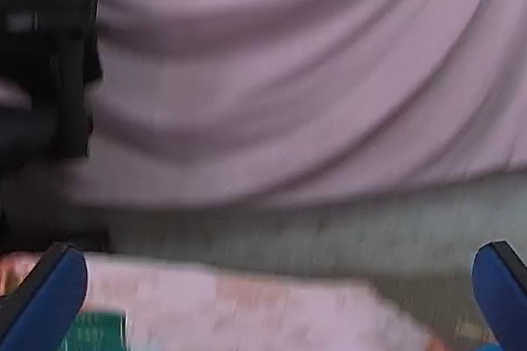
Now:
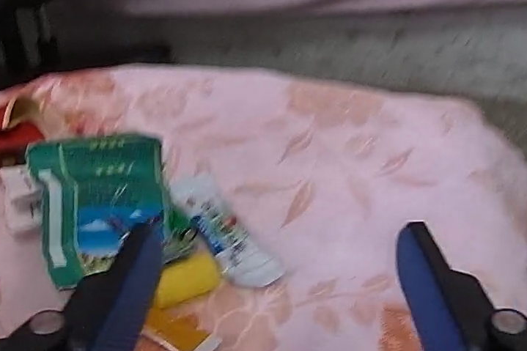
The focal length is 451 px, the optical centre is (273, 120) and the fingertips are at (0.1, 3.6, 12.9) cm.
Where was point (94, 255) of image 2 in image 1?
out of view
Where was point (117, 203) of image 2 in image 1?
out of view
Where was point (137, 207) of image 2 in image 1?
out of view
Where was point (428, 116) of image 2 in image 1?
[327, 298]
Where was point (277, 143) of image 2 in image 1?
[209, 322]
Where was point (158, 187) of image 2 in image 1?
[123, 348]
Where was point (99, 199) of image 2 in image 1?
out of view
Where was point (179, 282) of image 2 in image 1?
out of view
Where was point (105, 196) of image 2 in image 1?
out of view
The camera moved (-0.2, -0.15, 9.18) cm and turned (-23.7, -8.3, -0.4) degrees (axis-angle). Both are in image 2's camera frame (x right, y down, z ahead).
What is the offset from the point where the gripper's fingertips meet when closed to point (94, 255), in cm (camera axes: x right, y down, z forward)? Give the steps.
In image 1: out of view, so can't triangulate
Estimated depth ≈ 17.0 cm
Right of the camera ≈ -7.4 cm
Down from the camera ≈ 5.6 cm
Offset = (right, down, depth) - fingertips = (-7.4, 5.6, 17.0) - (0.1, 3.6, 12.9) = (-7.5, 2.0, 4.1) cm
Between the fingers? no
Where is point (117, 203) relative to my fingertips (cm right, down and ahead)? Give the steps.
In image 1: out of view, so can't triangulate
Estimated depth ≈ 18.8 cm
Right of the camera ≈ -6.9 cm
Down from the camera ≈ 3.7 cm
Offset = (right, down, depth) - fingertips = (-6.9, 3.7, 18.8) - (0.1, 3.6, 12.9) = (-7.0, 0.1, 5.9) cm
Between the fingers? no
